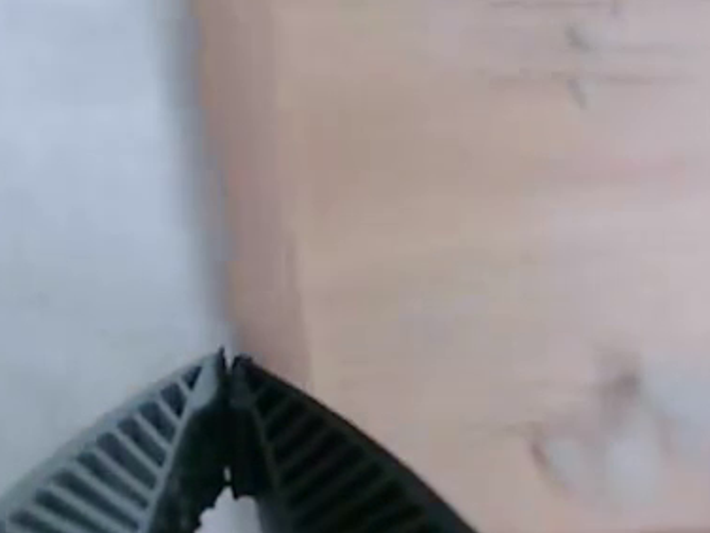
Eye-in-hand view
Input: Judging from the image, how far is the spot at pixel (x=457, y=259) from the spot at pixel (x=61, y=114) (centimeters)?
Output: 5.9 cm
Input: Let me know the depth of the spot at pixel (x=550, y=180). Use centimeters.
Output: 11.9 cm
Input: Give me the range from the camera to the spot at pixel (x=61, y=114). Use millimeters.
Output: 114 mm
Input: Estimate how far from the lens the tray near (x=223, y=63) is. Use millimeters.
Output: 111 mm
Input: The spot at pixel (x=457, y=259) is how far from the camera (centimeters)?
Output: 12.2 cm
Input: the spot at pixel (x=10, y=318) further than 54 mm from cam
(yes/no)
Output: Yes
